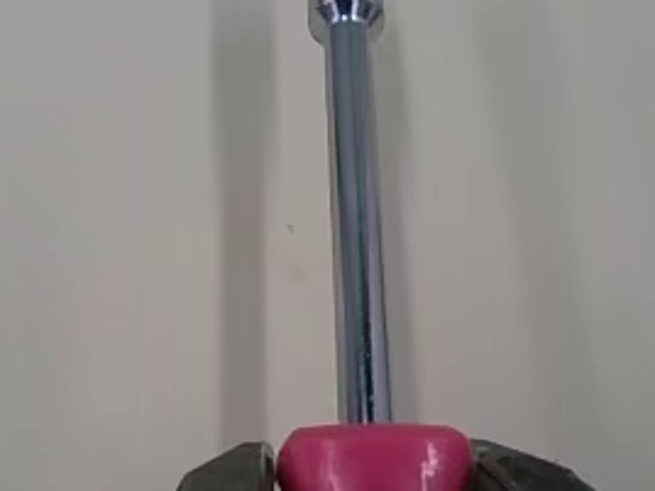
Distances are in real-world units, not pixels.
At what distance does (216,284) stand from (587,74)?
6.6 cm

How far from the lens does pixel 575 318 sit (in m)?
0.130

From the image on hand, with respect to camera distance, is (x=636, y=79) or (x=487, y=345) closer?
(x=487, y=345)

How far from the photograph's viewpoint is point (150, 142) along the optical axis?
0.468 ft

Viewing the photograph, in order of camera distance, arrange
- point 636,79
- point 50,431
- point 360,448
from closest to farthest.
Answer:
point 360,448 < point 50,431 < point 636,79

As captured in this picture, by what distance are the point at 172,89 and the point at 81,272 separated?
0.033 meters

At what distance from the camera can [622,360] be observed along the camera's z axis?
12.7 cm

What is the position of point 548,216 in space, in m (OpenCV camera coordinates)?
(0.031, -0.004, 0.139)

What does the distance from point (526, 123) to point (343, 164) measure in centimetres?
4.4

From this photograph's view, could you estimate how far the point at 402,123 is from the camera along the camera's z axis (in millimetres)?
146

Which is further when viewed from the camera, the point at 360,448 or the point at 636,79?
the point at 636,79

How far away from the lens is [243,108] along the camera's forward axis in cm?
14.6

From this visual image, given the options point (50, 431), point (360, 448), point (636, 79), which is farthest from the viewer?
point (636, 79)

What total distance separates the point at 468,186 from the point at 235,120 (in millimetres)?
35

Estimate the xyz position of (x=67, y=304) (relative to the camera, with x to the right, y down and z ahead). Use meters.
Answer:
(-0.035, 0.008, 0.128)

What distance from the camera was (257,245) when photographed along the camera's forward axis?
13.4 centimetres

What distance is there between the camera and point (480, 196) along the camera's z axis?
0.459 feet

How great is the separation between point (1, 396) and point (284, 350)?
0.122 feet

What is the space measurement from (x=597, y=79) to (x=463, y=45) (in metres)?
0.021

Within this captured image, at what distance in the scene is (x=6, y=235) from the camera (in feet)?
0.437

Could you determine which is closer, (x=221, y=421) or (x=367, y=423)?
(x=367, y=423)

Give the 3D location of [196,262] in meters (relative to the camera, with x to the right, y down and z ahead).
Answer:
(-0.018, 0.003, 0.132)

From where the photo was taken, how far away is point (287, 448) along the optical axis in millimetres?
90
